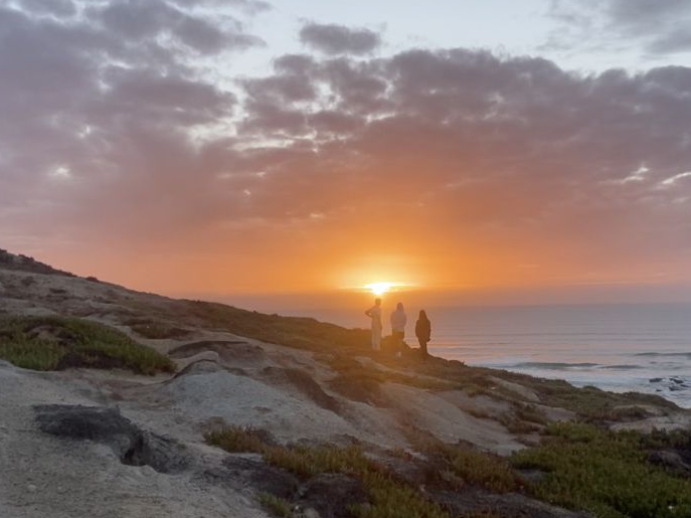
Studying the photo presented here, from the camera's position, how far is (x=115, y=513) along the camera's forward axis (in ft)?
26.6

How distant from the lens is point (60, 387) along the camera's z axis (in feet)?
45.4

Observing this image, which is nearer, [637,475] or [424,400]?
[637,475]

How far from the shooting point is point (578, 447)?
16.1 m

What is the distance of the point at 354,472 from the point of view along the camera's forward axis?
34.9 ft

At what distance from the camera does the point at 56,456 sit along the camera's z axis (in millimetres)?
9607

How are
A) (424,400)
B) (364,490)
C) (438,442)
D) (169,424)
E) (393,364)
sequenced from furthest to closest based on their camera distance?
1. (393,364)
2. (424,400)
3. (438,442)
4. (169,424)
5. (364,490)

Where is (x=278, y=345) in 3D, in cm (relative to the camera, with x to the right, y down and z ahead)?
(-259, 336, 2814)

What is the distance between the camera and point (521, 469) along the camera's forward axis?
14.1 meters

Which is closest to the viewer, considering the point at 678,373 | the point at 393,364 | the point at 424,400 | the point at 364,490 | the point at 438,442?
the point at 364,490

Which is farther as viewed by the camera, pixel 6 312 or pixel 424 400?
pixel 6 312

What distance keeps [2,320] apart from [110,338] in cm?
530

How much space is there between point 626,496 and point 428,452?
12.2ft

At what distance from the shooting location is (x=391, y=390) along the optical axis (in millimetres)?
19396

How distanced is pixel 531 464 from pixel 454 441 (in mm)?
2570

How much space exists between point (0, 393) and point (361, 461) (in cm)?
587

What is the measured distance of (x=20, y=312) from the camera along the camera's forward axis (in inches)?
1182

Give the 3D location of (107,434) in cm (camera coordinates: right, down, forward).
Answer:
(-332, 245, 1031)

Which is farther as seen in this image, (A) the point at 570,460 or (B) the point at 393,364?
(B) the point at 393,364

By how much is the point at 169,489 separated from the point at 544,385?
24.2 metres

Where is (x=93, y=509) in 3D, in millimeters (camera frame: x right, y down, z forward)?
(-2780, 2769, 8163)

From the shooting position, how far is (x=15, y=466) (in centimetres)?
920

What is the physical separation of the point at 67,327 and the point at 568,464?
43.6 ft
